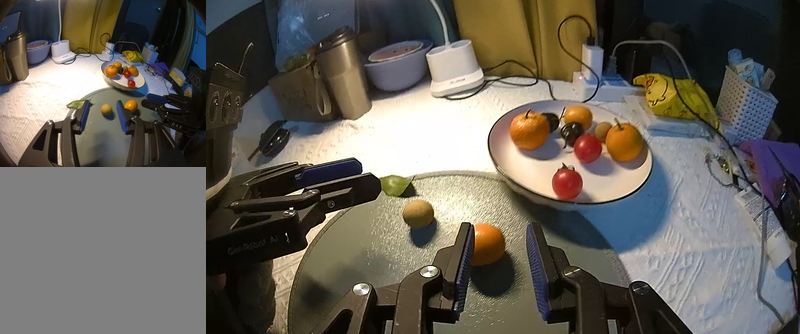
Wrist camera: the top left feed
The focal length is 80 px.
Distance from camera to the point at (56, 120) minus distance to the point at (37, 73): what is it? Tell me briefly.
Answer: About -8.1 cm.
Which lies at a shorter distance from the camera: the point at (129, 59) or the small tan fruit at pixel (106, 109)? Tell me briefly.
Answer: I'd say the small tan fruit at pixel (106, 109).
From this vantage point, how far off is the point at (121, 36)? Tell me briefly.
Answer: I'd say 49.3 cm.
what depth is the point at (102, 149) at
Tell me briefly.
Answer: Roughly 11.3 cm from the viewpoint.
